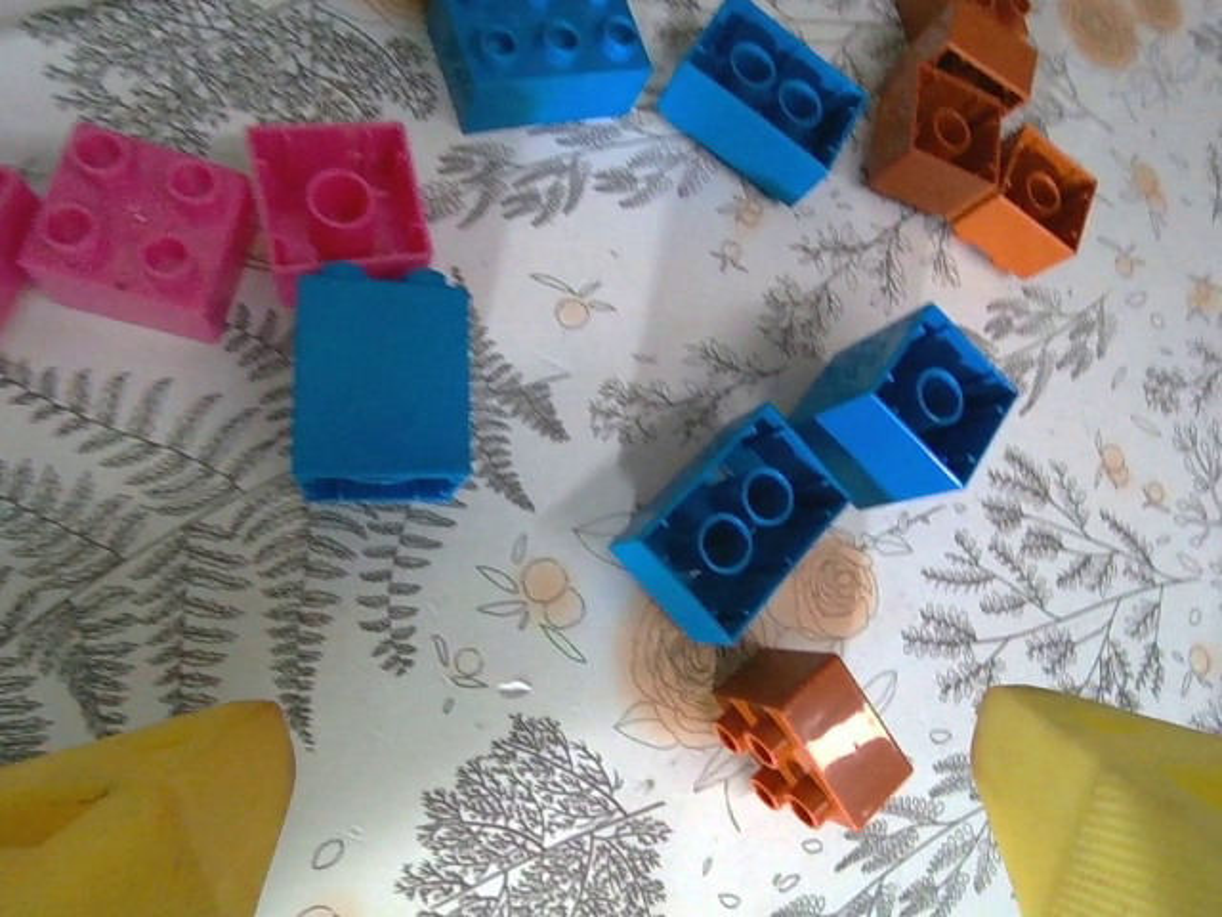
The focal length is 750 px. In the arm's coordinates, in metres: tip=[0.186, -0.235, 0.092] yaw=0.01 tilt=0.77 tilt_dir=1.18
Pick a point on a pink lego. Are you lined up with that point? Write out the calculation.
Pink lego: pixel (337, 195)
Where the gripper would land if lowered straight down: (506, 697)
Gap right in the picture ≈ -0.042 m
Gap up in the picture ≈ 0.102 m
Picture right, in the arm's axes = (cos(yaw), sin(yaw)) = (cos(0.01), sin(0.01)) = (1.000, 0.010)
Picture up, in the arm's axes = (-sin(yaw), cos(yaw)) = (-0.010, 1.000)
Move = gap right × picture right + gap up × picture up = -0.042 × (1.000, 0.010) + 0.102 × (-0.010, 1.000) = (-0.043, 0.102) m
Target = tip + move = (0.186, -0.235) + (-0.043, 0.102) = (0.143, -0.133) m
Distance to move = √((-0.043)² + 0.102²) = 0.111 m
Lined up (within 0.02 m)? 0.111 ≥ 0.02, so no
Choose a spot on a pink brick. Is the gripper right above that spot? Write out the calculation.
Pink brick: pixel (142, 234)
Where the gripper would land if lowered straight down: (506, 697)
Gap right in the picture ≈ -0.076 m
Gap up in the picture ≈ 0.088 m
Picture right, in the arm's axes = (cos(yaw), sin(yaw)) = (cos(0.01), sin(0.01)) = (1.000, 0.010)
Picture up, in the arm's axes = (-sin(yaw), cos(yaw)) = (-0.010, 1.000)
Move = gap right × picture right + gap up × picture up = -0.076 × (1.000, 0.010) + 0.088 × (-0.010, 1.000) = (-0.077, 0.087) m
Target = tip + move = (0.186, -0.235) + (-0.077, 0.087) = (0.109, -0.148) m
Distance to move = √((-0.077)² + 0.087²) = 0.116 m
Lined up (within 0.02 m)? 0.116 ≥ 0.02, so no
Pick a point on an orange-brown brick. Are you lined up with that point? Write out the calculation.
Orange-brown brick: pixel (799, 715)
Where the gripper would land if lowered straight down: (506, 697)
Gap right in the picture ≈ 0.054 m
Gap up in the picture ≈ -0.004 m
Picture right, in the arm's axes = (cos(yaw), sin(yaw)) = (cos(0.01), sin(0.01)) = (1.000, 0.010)
Picture up, in the arm's axes = (-sin(yaw), cos(yaw)) = (-0.010, 1.000)
Move = gap right × picture right + gap up × picture up = 0.054 × (1.000, 0.010) + (-0.004) × (-0.010, 1.000) = (0.054, -0.003) m
Target = tip + move = (0.186, -0.235) + (0.054, -0.003) = (0.240, -0.238) m
Distance to move = √(0.054² + (-0.003)²) = 0.054 m
Lined up (within 0.02 m)? 0.054 ≥ 0.02, so no
